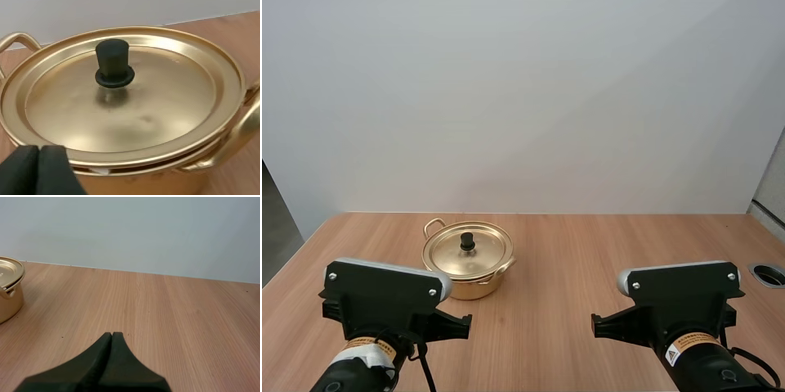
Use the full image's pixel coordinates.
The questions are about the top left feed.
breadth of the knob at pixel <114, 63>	0.019 meters
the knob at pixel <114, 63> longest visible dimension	0.032 meters
